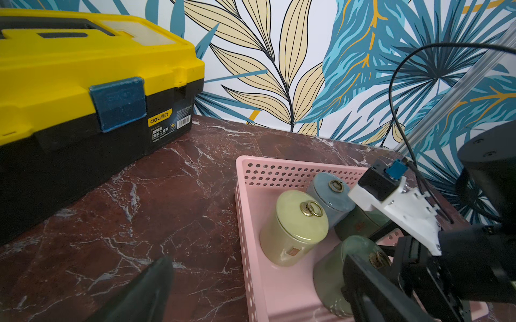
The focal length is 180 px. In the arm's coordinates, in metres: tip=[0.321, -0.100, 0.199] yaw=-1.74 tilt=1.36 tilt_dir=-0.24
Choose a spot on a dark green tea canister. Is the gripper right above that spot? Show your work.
Dark green tea canister: pixel (331, 275)
Where the gripper would land: below the image
Offset right in the image ~ 0.156 m
Offset up in the image ~ 0.057 m
Image right, in the arm's axes = (cos(yaw), sin(yaw)) = (cos(-1.74), sin(-1.74)) = (-0.168, -0.986)
Image up, in the arm's axes = (-sin(yaw), cos(yaw)) = (0.986, -0.168)
Move = offset right * image right + offset up * image up = 0.156 * (-0.168, -0.986) + 0.057 * (0.986, -0.168) = (0.030, -0.163) m
New position = tip + move = (0.321, -0.100) + (0.030, -0.163) = (0.351, -0.263) m
Length of the move = sqrt(0.030**2 + (-0.163)**2) = 0.166 m
Lined up (within 0.02 m)? 0.166 >= 0.02, so no
